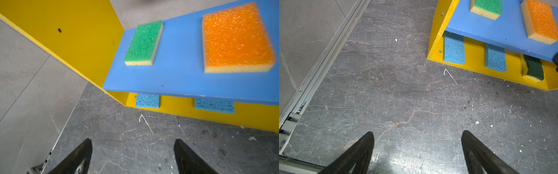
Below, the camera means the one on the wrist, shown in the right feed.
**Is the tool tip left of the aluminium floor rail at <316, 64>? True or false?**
False

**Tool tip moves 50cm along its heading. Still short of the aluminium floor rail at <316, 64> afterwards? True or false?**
False

